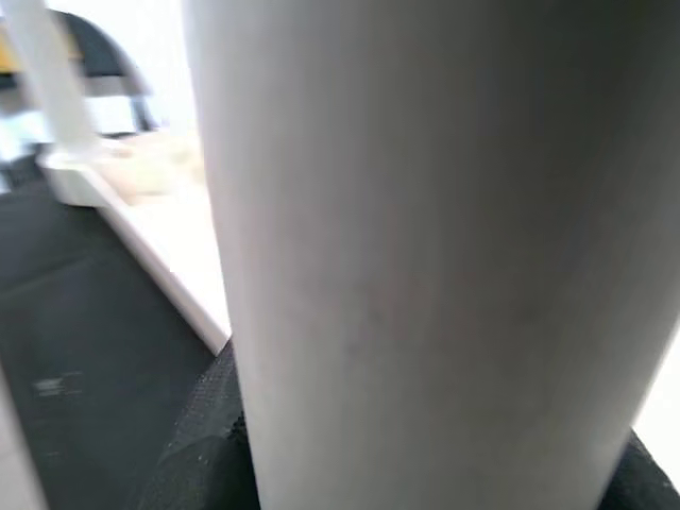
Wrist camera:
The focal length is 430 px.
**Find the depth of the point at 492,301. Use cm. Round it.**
About 5 cm

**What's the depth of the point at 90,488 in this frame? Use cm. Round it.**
About 18 cm

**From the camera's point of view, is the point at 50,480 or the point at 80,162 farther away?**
The point at 80,162

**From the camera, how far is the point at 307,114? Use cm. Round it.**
About 4 cm

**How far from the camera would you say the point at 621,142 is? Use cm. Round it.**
About 4 cm

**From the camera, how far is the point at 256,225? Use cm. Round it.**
About 5 cm

